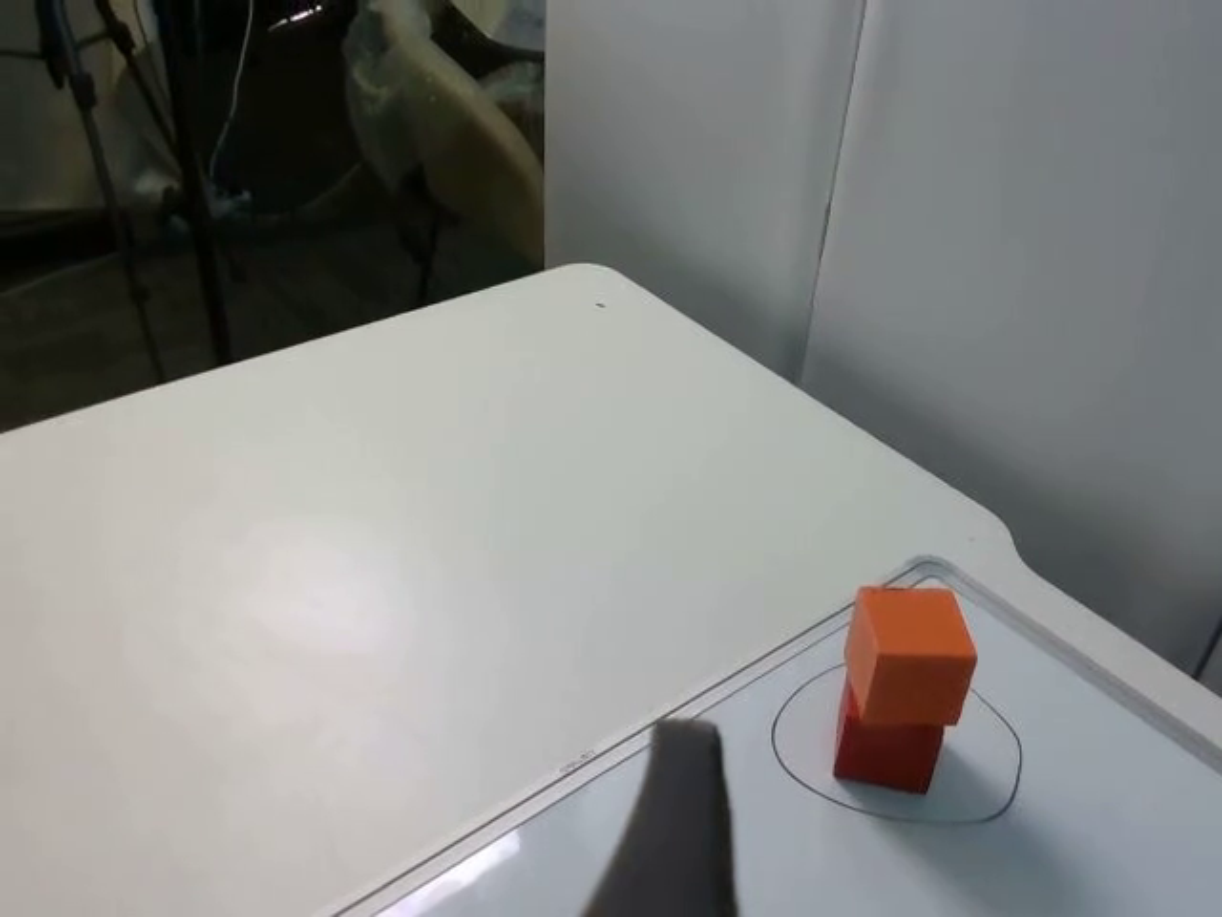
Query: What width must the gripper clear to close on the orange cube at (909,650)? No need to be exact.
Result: 0.07 metres
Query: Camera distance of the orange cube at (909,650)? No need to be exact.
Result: 0.56 metres
